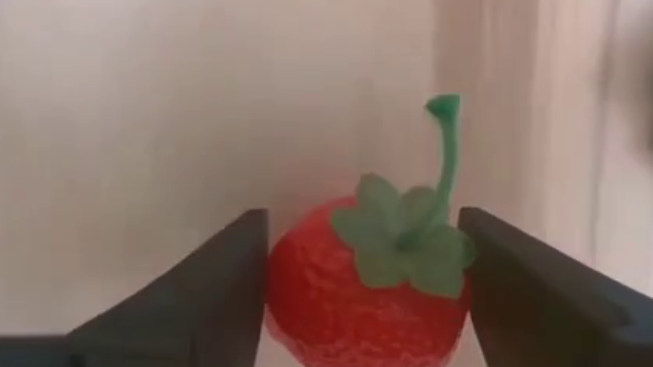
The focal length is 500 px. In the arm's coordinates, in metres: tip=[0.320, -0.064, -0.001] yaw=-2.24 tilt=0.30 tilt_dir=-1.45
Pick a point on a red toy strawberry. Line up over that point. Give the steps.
Red toy strawberry: pixel (365, 298)
Where the gripper would land: (367, 224)
Offset right in the picture ≈ -0.006 m
Offset up in the picture ≈ -0.006 m
Picture right, in the arm's axes = (cos(yaw), sin(yaw)) = (cos(-2.24), sin(-2.24)) = (-0.620, -0.784)
Picture up, in the arm's axes = (-sin(yaw), cos(yaw)) = (0.784, -0.620)
Move = offset right · picture right + offset up · picture up = -0.006 · (-0.620, -0.784) + (-0.006) · (0.784, -0.620) = (-0.001, 0.008) m
Goal = tip + move = (0.320, -0.064) + (-0.001, 0.008) = (0.319, -0.056) m
Distance to move = √((-0.001)² + 0.008²) = 0.008 m
Lined up already (within 0.02 m)? 0.008 < 0.02, so yes
